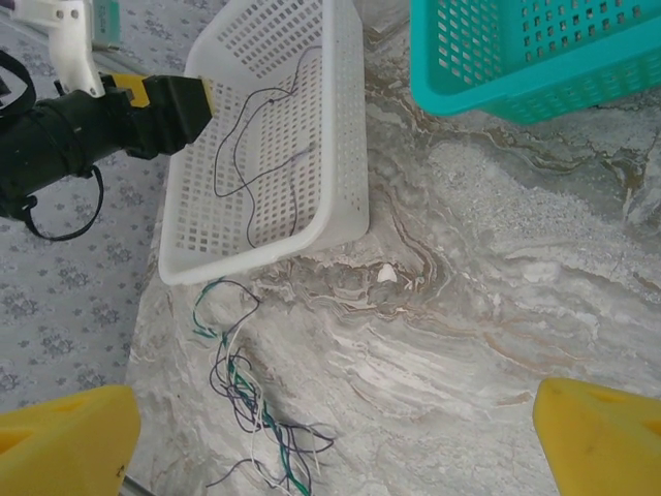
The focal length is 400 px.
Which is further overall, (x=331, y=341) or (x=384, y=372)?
(x=331, y=341)

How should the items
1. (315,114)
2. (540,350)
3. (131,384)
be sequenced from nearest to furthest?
1. (540,350)
2. (315,114)
3. (131,384)

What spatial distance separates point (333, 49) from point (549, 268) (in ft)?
0.805

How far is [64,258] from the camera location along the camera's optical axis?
27.18 inches

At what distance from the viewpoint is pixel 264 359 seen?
0.462m

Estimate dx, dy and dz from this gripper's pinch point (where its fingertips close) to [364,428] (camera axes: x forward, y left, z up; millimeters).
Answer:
(262, -27, -124)

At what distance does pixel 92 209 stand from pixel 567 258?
0.754 meters

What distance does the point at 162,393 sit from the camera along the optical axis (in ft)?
1.944

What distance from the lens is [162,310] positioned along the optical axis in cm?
64.8

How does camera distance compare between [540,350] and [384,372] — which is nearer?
[540,350]

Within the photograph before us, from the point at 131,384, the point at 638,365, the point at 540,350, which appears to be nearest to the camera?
the point at 638,365

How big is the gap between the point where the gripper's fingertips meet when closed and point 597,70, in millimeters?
207

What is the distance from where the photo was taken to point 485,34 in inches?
12.81

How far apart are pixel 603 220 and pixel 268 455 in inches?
14.89

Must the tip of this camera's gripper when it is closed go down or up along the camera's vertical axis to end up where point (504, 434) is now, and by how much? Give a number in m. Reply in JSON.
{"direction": "down", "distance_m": 0.095}

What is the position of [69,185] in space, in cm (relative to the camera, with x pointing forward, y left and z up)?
(70.7, 46.4, 11.1)

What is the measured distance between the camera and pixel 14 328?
2.067 feet

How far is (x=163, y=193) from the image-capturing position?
2.487ft

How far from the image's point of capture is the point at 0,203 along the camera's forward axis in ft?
0.950

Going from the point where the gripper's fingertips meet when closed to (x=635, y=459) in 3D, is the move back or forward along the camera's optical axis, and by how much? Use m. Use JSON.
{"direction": "back", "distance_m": 0.029}

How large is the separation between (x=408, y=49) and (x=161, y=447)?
601mm

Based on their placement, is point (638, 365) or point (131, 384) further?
point (131, 384)

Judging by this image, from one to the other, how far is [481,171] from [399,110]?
12.2cm

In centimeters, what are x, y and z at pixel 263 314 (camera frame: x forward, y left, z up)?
(48.0, 8.1, -7.9)

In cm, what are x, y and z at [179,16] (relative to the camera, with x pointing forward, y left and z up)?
(65.9, 25.2, 38.3)

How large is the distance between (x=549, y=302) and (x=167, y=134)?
13.25 inches

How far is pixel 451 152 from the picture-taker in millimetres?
361
